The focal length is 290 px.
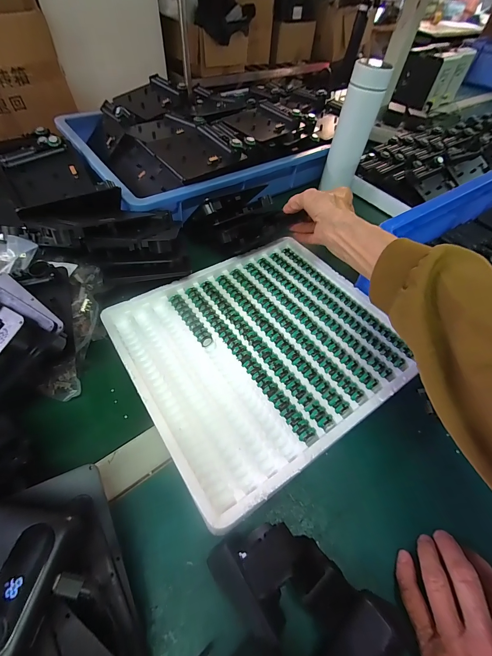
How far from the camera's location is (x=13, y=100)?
1.278 meters

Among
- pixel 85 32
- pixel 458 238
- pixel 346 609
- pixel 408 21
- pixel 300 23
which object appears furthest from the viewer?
pixel 300 23

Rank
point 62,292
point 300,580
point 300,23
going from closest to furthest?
point 300,580, point 62,292, point 300,23

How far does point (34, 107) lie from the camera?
1342 mm

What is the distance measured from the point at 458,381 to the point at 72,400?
1.244 feet

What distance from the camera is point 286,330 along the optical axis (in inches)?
14.59

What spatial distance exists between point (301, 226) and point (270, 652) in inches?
17.76

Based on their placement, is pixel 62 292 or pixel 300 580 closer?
pixel 300 580

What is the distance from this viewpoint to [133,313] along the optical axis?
381 millimetres

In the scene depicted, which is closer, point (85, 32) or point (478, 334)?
point (478, 334)

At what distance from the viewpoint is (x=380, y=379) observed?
33.2cm

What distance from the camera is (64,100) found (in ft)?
4.713

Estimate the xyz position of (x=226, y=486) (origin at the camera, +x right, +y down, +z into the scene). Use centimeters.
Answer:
(-1.7, 14.2, 25.7)

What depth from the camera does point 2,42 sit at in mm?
1201

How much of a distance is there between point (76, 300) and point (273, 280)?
0.262m

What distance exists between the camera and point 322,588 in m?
0.223

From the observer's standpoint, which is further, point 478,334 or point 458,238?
point 458,238

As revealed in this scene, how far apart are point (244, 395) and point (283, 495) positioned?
105 mm

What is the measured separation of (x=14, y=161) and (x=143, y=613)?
63.9cm

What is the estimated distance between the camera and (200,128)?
52.2 cm

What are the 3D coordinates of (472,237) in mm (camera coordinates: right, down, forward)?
(380, -152, 483)

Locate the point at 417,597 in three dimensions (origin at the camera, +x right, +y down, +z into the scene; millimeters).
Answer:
(138, 216, 231)

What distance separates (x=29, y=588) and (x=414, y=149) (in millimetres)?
954
